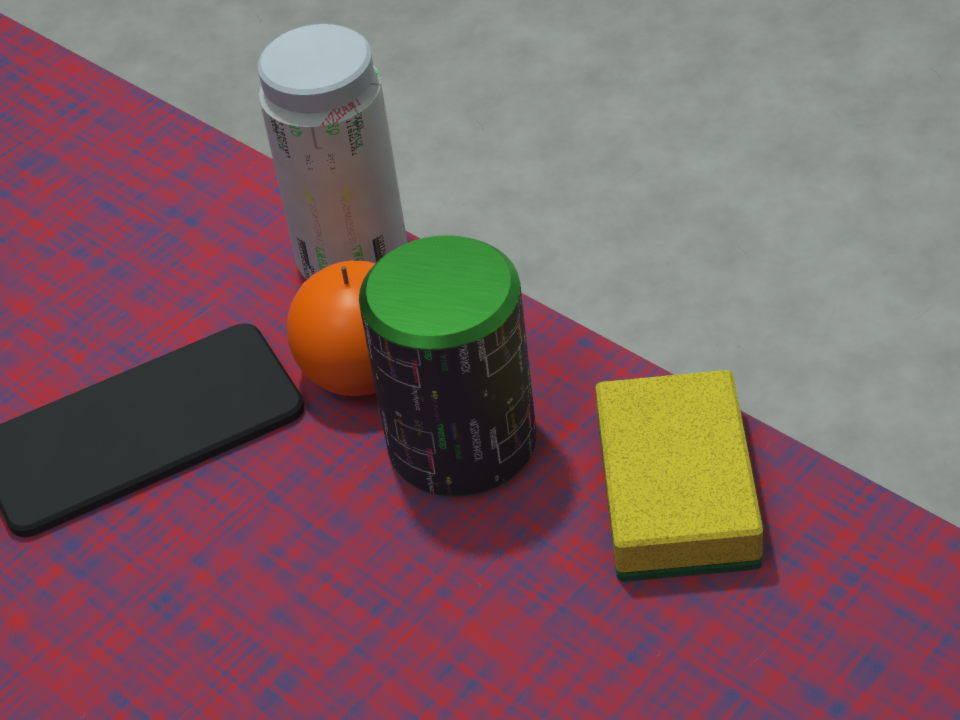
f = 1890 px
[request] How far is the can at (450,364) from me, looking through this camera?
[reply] 841 mm
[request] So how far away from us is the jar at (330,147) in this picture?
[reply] 941 mm
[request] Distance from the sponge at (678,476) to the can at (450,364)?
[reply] 121 mm
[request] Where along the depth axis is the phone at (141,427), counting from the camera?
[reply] 952 mm
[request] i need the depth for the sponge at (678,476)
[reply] 870 mm
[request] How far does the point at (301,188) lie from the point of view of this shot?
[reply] 964 mm
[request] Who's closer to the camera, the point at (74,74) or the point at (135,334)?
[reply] the point at (135,334)
